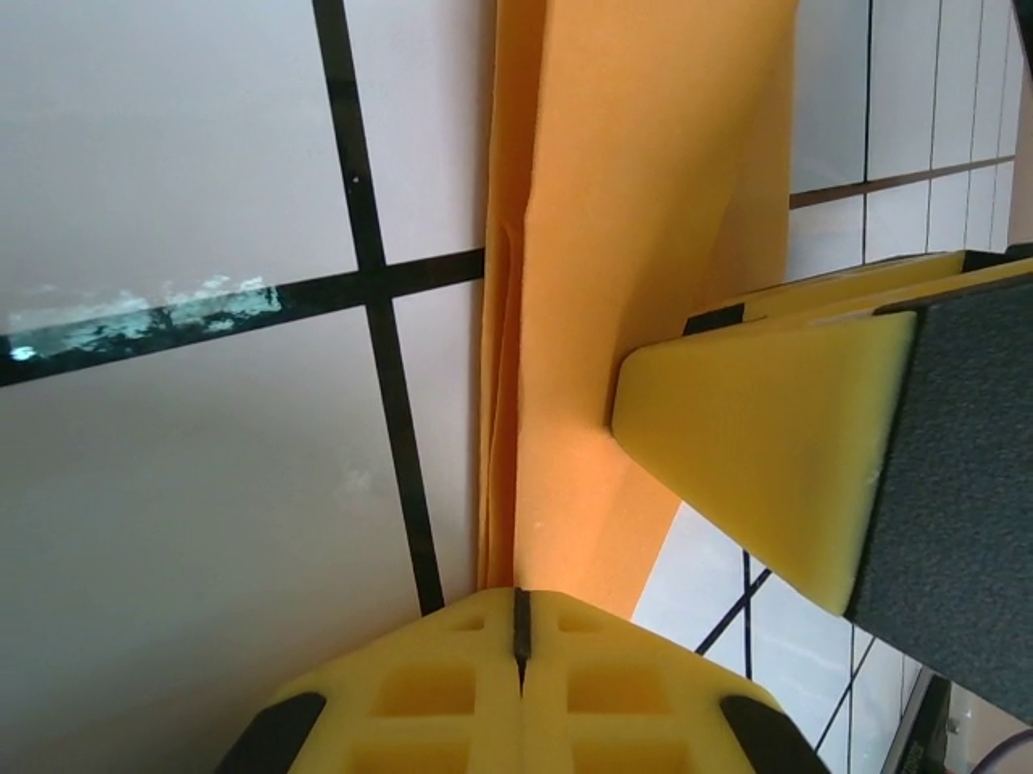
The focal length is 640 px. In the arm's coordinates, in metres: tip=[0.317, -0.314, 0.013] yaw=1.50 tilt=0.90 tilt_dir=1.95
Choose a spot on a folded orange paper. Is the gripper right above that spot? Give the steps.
Folded orange paper: pixel (646, 194)
Where the gripper would land: (495, 611)
Error right in the image ≈ 0.023 m
Error up in the image ≈ 0.064 m
Image right, in the arm's axes = (cos(yaw), sin(yaw)) = (cos(1.50), sin(1.50)) = (0.071, 0.997)
Image up, in the arm's axes = (-sin(yaw), cos(yaw)) = (-0.997, 0.071)
Move = error right * image right + error up * image up = 0.023 * (0.071, 0.997) + 0.064 * (-0.997, 0.071) = (-0.062, 0.027) m
Target = tip + move = (0.317, -0.314) + (-0.062, 0.027) = (0.255, -0.287) m
Length of the move = sqrt((-0.062)^2 + 0.027^2) = 0.068 m
Lined up (within 0.02 m)? 0.068 >= 0.02, so no
